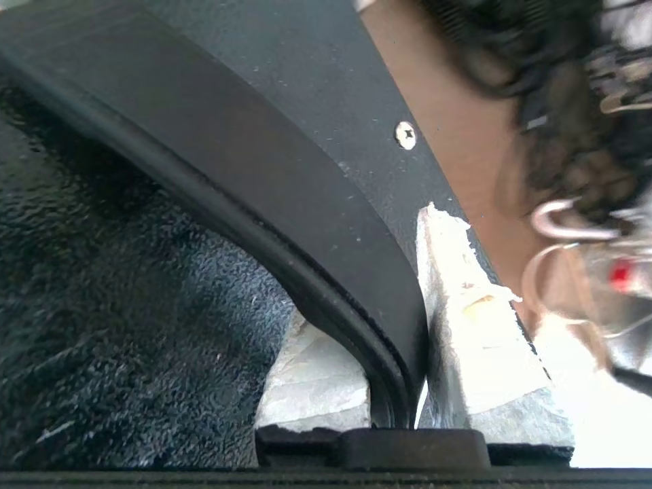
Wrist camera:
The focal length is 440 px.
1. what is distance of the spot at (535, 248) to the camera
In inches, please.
Approx. 28.5 in.
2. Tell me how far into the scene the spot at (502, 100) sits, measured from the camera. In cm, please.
Approx. 67.5 cm.
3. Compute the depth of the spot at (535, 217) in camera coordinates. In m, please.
Approx. 0.712 m.
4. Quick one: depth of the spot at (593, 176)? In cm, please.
Approx. 75.2 cm.
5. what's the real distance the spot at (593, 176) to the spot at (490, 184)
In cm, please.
Approx. 22.9 cm.
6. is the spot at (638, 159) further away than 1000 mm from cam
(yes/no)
No.
